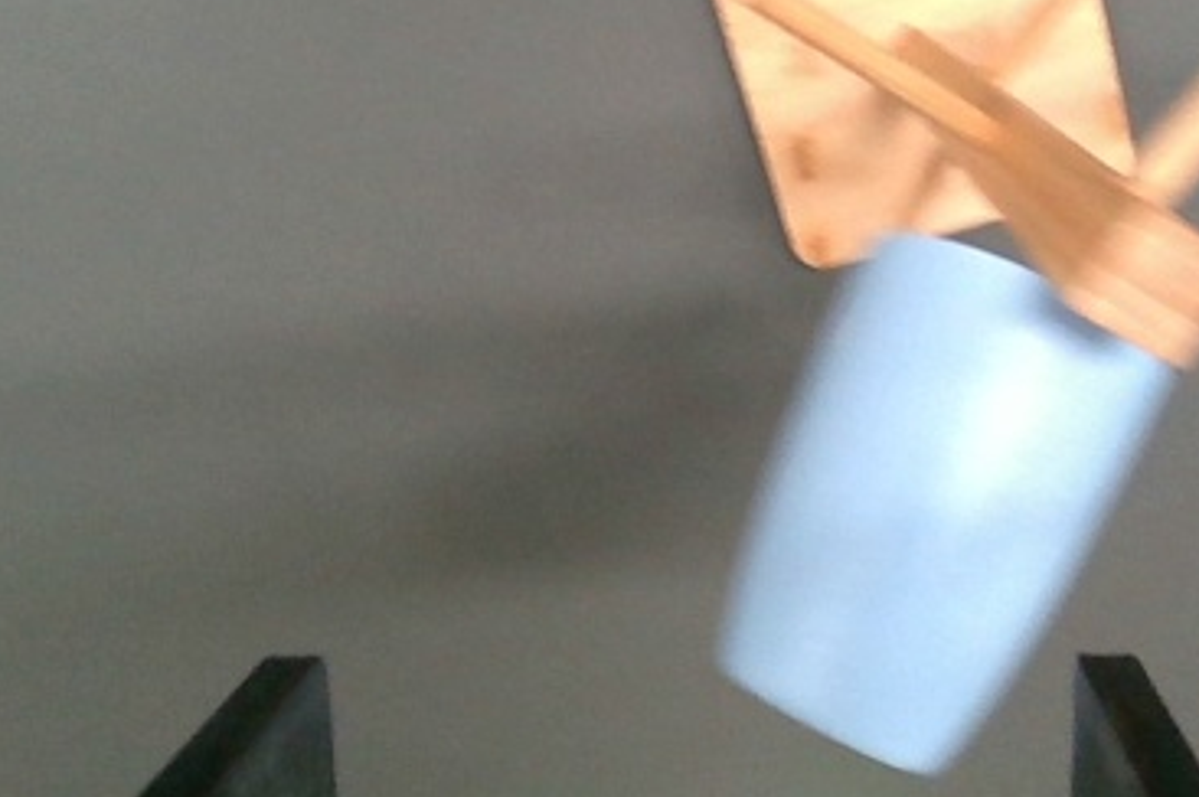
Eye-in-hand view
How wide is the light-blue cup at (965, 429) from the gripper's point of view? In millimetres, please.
75 mm

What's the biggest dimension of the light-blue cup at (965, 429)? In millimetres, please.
113 mm

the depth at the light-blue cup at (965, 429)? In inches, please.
10.6 in

